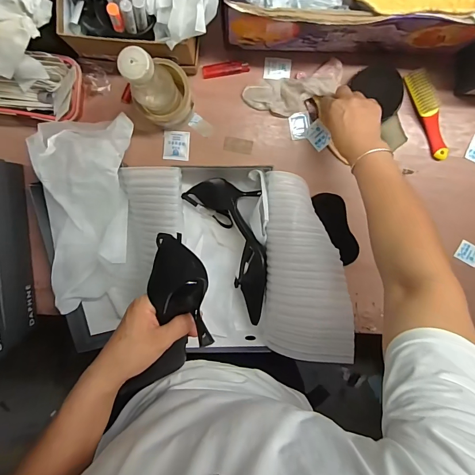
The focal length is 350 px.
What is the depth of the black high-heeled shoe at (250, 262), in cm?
57.7
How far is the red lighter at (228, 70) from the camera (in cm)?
58.7
